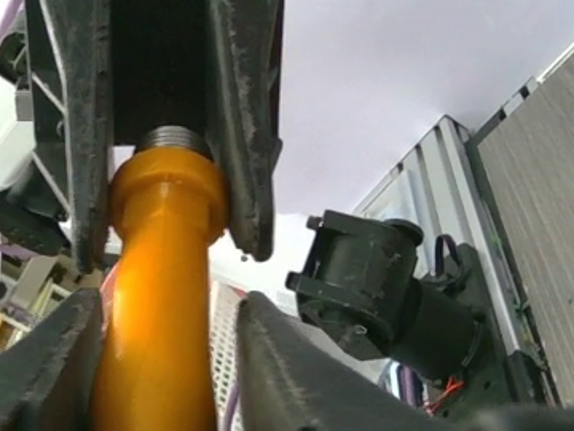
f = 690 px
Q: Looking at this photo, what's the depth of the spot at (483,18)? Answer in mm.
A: 718 mm
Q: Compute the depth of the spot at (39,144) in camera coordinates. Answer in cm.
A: 19.1 cm
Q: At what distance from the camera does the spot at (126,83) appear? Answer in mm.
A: 198 mm
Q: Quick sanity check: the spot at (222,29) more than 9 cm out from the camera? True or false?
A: True
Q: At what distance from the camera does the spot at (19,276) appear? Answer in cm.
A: 70.9 cm
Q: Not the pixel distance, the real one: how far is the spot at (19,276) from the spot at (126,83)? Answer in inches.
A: 22.6 in
